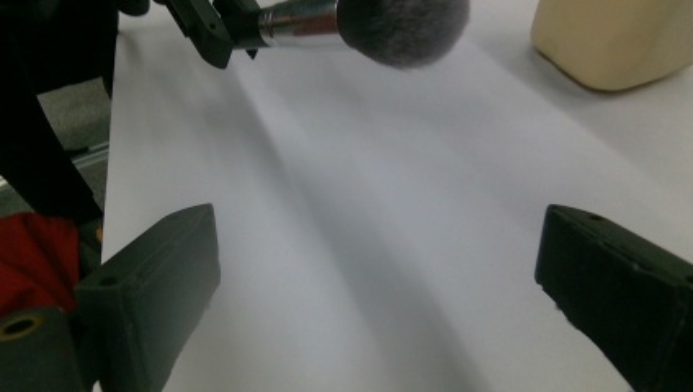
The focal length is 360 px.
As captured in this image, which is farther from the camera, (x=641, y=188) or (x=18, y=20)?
(x=18, y=20)

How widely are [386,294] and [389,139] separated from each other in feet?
0.321

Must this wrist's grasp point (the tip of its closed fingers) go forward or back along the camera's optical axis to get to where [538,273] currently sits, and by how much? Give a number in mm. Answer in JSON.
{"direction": "back", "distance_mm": 19}

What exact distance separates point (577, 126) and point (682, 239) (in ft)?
0.259

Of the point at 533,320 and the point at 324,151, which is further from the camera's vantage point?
the point at 324,151

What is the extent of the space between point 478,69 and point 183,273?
0.242 metres

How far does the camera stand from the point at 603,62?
20.4cm

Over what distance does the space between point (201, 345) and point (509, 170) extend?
0.176 metres

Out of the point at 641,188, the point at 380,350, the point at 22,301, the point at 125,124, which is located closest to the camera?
the point at 380,350

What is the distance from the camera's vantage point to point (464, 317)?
0.151 meters

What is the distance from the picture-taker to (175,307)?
0.232 ft

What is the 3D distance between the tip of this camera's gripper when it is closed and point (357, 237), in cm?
6.9

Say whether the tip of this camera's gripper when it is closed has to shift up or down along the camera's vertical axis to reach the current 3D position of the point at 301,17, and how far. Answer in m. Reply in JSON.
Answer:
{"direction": "up", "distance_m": 0.071}

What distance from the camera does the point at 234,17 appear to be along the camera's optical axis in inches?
6.91

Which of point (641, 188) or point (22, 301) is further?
point (22, 301)

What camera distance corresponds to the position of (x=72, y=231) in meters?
0.294

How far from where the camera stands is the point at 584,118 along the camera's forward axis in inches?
8.35

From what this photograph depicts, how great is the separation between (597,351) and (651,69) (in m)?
0.171

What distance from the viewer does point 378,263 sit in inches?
6.68

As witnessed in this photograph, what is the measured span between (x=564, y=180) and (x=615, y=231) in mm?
125

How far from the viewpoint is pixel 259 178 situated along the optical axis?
21.0cm

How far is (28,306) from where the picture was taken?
0.206 meters

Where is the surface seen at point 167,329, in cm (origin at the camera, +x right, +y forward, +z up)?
(-3.4, 6.7, -2.6)

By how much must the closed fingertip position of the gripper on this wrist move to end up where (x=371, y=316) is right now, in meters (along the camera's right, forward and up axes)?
(0.002, 0.043, -0.046)

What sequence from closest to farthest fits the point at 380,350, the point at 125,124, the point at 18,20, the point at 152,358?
the point at 152,358 → the point at 380,350 → the point at 125,124 → the point at 18,20

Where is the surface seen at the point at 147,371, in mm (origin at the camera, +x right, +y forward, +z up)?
(-34, 61, -31)

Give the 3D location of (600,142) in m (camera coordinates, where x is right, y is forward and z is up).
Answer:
(0.144, 0.199, 0.030)
